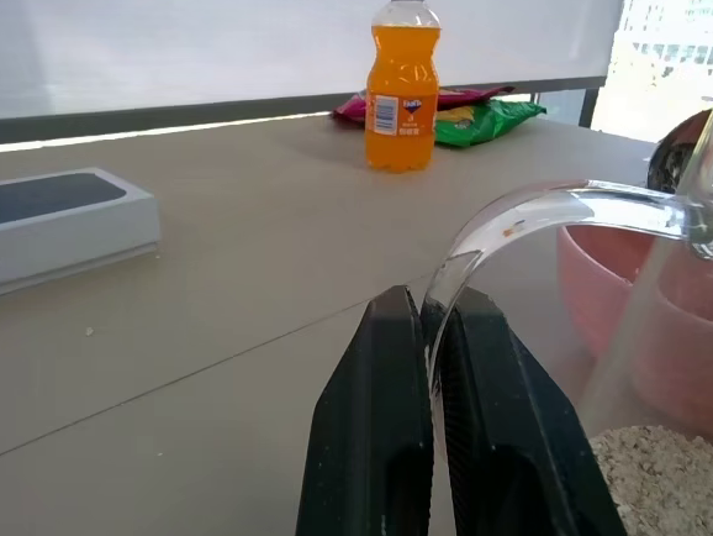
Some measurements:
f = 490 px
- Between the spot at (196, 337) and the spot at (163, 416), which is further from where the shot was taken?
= spot at (196, 337)
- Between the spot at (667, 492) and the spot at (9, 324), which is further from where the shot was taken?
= spot at (9, 324)
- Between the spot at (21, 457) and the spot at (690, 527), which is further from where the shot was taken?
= spot at (21, 457)
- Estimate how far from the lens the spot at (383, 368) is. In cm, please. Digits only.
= 6.7
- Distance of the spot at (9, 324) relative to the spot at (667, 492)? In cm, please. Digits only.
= 25.8
